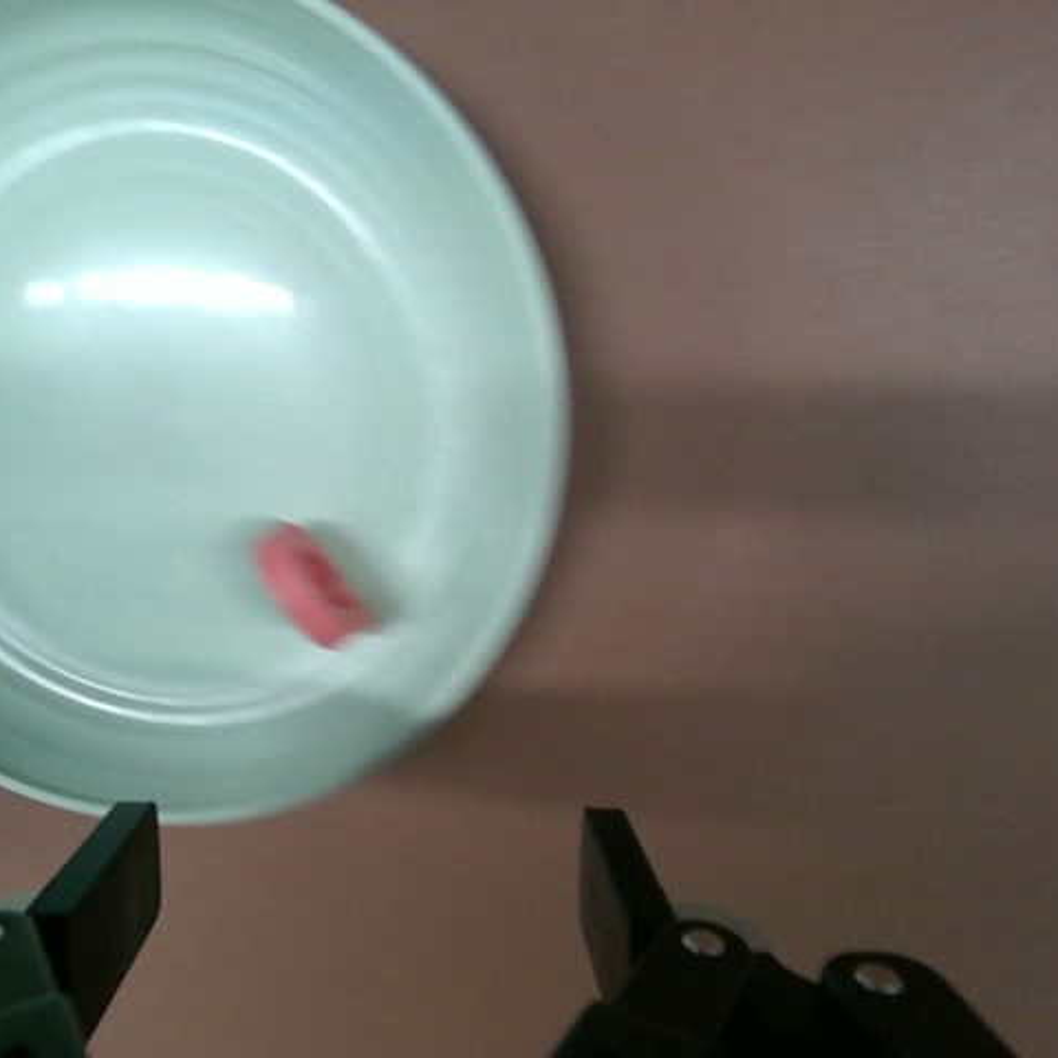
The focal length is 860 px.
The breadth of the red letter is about two centimetres.
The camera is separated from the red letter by twenty-one centimetres.
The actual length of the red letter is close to four centimetres.
